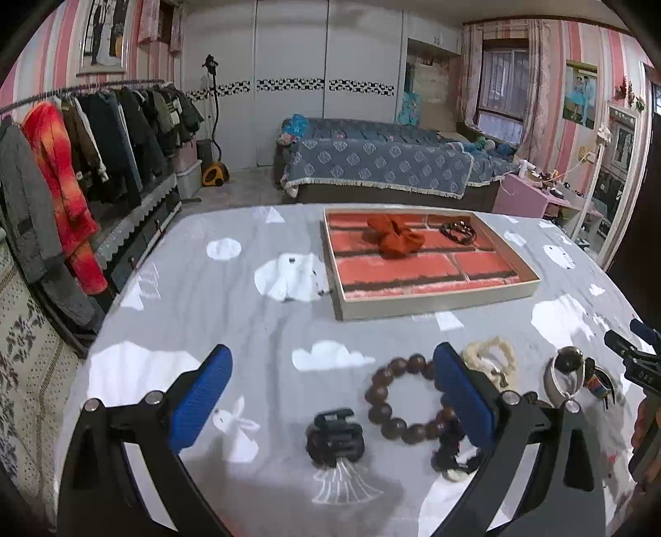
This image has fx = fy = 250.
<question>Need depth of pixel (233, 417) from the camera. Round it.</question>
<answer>It's roughly 19 cm from the lens.</answer>
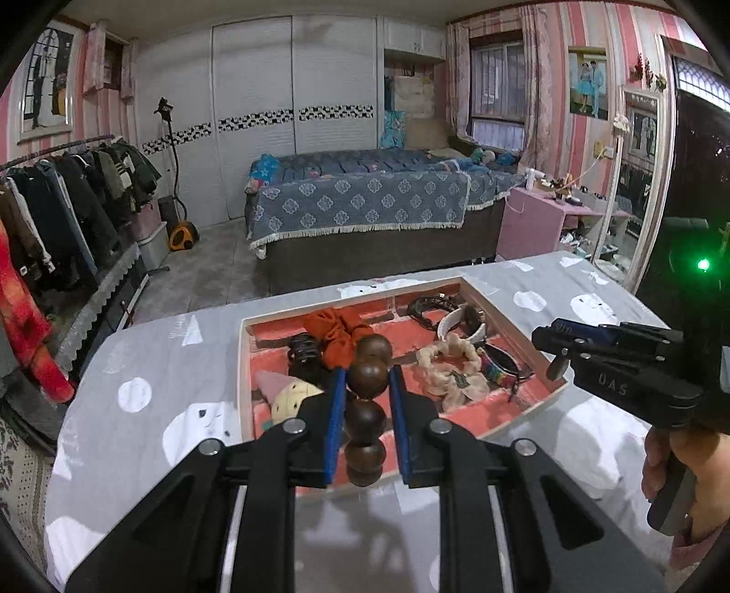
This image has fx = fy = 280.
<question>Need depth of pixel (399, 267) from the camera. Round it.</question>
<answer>It's roughly 179 cm from the lens.</answer>
